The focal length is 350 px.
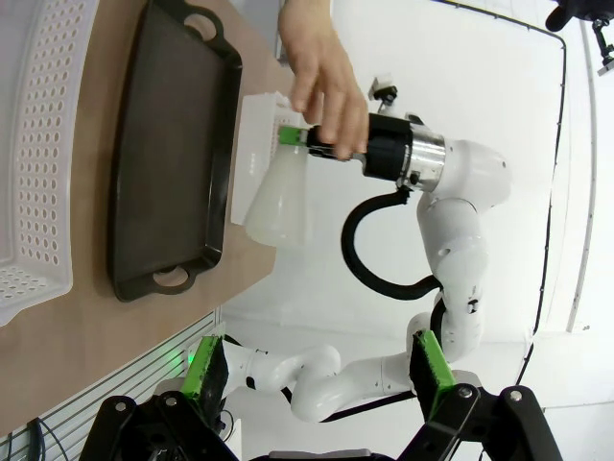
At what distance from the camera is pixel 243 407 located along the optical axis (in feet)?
5.582

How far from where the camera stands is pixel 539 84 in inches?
54.81

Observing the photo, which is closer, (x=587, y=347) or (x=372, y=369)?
(x=372, y=369)

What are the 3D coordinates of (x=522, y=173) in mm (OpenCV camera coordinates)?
(1067, -305, 1470)

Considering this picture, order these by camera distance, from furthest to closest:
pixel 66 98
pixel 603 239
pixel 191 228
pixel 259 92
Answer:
pixel 603 239 → pixel 259 92 → pixel 191 228 → pixel 66 98

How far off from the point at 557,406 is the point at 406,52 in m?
2.221

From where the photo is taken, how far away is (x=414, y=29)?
4.702 ft

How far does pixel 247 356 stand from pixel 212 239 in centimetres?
46.4

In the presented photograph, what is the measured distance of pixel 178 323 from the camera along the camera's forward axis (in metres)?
0.535

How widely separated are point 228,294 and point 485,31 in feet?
5.651

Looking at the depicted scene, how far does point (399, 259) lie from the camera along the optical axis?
63.86 inches

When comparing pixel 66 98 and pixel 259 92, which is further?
pixel 259 92

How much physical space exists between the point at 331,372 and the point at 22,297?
33.69 inches

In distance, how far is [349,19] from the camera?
1.463m

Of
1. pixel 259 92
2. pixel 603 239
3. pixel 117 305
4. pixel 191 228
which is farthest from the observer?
pixel 603 239

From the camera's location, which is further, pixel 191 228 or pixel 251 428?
pixel 251 428

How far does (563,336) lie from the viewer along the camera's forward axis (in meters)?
1.511

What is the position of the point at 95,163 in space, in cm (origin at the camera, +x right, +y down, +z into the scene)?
(-22.9, -7.8, 32.4)

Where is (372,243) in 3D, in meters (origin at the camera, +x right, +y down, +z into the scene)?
(0.314, 0.039, 1.623)

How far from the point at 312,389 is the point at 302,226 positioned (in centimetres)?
54.8

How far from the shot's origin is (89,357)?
33.0cm

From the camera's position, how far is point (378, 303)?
165.7cm

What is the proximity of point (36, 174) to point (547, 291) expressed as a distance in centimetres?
200.7
